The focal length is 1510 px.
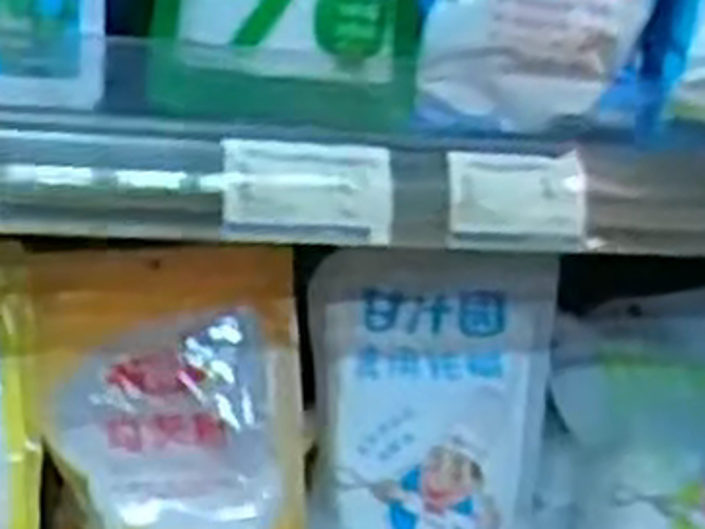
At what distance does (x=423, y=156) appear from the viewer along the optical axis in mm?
670

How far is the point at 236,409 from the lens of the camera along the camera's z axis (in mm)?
762

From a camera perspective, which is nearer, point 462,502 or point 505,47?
point 505,47

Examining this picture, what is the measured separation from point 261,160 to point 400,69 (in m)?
0.078

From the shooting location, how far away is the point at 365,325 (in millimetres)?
819

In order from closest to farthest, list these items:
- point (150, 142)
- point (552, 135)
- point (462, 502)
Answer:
point (150, 142) → point (552, 135) → point (462, 502)

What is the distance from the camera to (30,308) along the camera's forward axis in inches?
29.33

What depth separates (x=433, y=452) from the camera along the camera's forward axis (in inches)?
32.40

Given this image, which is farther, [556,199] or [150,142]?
[556,199]

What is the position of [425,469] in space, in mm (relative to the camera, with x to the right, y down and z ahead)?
(40, 113, 825)

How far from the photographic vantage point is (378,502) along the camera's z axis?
0.817 m

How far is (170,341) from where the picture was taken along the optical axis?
0.763m

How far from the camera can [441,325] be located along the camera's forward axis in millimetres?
836

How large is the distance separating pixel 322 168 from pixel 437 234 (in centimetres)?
6.6

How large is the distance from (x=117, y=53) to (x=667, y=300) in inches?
17.73

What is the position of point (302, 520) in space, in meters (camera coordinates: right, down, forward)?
(-0.026, 0.132, 0.773)

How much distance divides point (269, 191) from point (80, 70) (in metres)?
0.091

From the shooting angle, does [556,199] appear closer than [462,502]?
Yes

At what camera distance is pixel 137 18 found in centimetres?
65.2

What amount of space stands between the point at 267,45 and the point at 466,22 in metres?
0.090

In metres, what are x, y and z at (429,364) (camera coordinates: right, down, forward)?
(0.042, 0.055, 0.831)

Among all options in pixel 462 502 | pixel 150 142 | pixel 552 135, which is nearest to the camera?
pixel 150 142

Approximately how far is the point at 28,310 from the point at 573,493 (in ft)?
1.074
